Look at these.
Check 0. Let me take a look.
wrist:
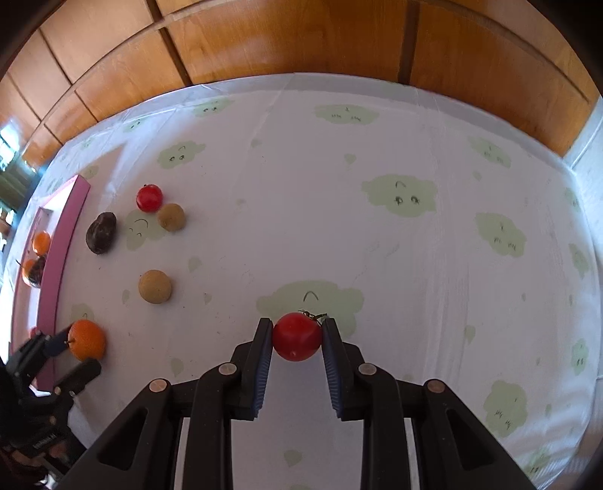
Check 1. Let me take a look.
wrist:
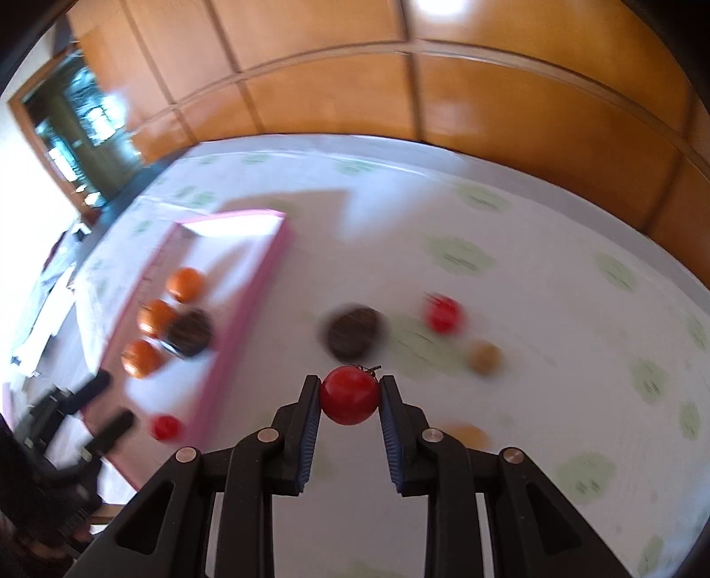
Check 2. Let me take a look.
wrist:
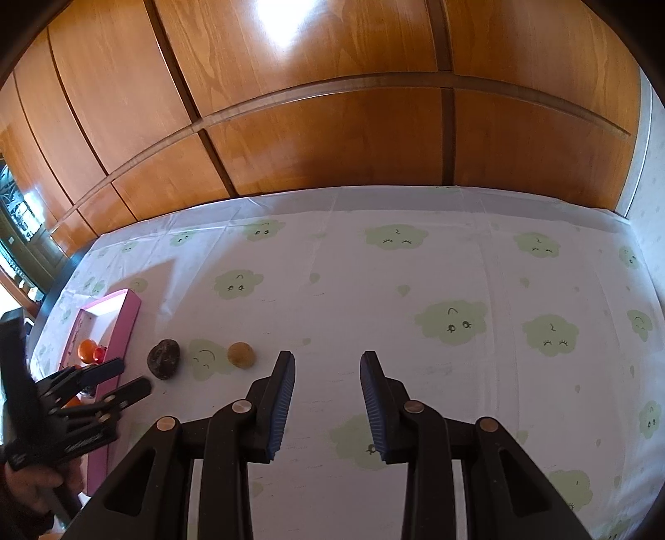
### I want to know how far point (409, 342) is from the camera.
20.2cm.

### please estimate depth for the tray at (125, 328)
26.4cm.

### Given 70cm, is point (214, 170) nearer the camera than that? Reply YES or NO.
YES.

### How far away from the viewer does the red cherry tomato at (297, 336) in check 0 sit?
10.8cm.

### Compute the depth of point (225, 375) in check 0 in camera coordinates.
7.3cm.

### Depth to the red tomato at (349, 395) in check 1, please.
10.8cm.

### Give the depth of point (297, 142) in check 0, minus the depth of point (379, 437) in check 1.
2.7cm.

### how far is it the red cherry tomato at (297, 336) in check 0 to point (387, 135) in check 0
20.3cm.

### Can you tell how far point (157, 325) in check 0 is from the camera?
15.0cm.

